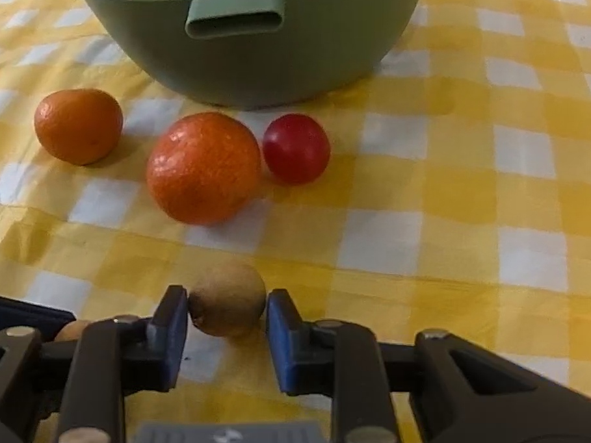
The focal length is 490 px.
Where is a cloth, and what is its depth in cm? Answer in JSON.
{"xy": [537, 182], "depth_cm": 18.1}
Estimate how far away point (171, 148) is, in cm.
18.3
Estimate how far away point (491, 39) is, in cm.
24.7
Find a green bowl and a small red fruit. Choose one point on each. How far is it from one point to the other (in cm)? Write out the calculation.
Green bowl: pixel (266, 47), depth ≈ 18.5 cm
Small red fruit: pixel (295, 147), depth ≈ 19.4 cm
Offset in the image plane ≈ 4.0 cm
Depth offset = 19.4 - 18.5 = 0.9 cm
Straight-line distance = sqrt(offset in the image plane^2 + depth offset^2) = sqrt(4.0^2 + 0.9^2) = 4.1 cm
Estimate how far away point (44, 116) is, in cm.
22.5
